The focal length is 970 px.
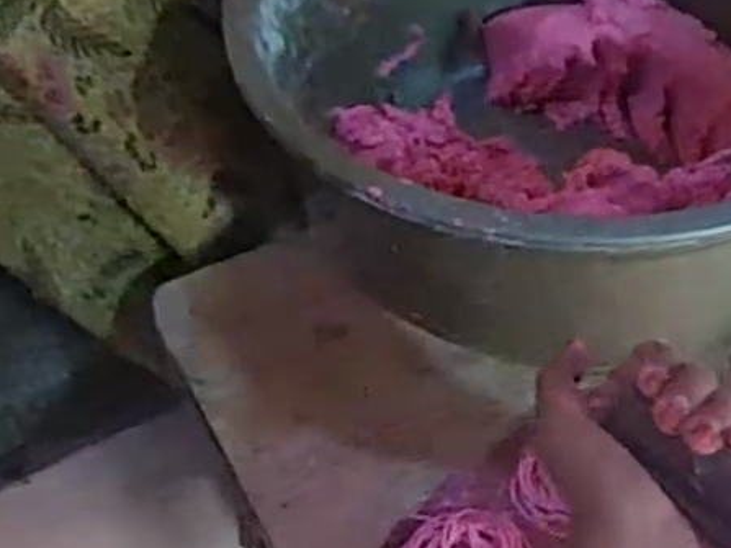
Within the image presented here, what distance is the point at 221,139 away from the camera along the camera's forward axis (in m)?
0.714

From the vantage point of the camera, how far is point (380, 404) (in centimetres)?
59.3

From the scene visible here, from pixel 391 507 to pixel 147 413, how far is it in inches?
13.13

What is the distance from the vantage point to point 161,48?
0.657m

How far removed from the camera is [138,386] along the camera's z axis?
0.817m

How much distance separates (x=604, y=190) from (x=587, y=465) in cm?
22.8

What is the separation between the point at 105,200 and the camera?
0.701m

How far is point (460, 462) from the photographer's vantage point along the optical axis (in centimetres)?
56.1

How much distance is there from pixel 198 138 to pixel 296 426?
225 mm

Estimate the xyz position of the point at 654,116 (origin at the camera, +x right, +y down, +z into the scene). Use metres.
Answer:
(0.225, -0.120, 0.729)

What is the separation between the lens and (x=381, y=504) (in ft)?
1.790

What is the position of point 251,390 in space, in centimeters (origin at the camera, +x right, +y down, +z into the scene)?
(-6.3, 7.1, 59.7)

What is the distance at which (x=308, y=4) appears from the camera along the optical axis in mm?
695

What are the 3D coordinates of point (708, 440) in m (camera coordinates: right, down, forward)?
(0.135, 0.065, 0.358)

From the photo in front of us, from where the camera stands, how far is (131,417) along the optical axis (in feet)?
2.686
